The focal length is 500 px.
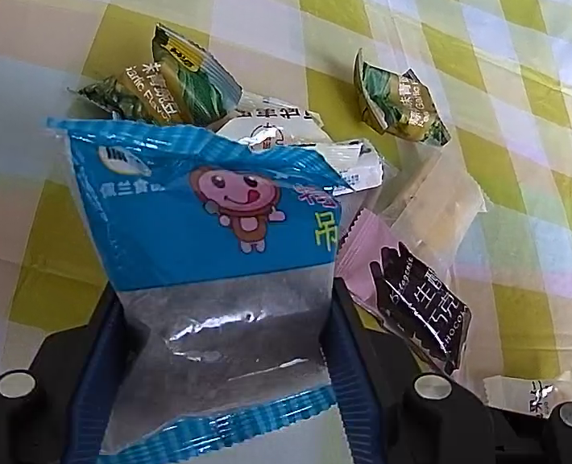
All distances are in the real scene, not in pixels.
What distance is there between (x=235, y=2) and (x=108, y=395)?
0.818 feet

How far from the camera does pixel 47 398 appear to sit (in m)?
0.07

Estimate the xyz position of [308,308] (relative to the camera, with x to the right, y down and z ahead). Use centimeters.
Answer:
(0.5, 1.7, 10.7)

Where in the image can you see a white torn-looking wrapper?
(306, 137)

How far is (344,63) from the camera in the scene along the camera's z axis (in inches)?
11.44

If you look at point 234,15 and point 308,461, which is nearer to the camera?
point 308,461

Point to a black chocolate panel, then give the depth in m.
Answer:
[419,298], 0.200 m

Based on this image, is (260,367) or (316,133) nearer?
(260,367)

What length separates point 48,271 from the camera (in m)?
0.16

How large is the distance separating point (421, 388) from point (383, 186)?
17.5 centimetres

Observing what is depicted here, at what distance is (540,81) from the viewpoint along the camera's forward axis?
1.344 ft

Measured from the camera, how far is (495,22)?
0.42 m

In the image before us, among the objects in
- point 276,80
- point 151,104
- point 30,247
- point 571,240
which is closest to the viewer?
point 30,247

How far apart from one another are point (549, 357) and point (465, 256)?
87 millimetres

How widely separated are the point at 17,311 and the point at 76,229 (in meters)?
0.04

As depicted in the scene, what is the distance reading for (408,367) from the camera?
8.9 centimetres

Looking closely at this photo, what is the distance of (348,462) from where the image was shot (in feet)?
0.58

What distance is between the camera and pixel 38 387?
0.237 feet

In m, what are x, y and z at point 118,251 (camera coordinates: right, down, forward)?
(-0.033, 0.004, 0.094)
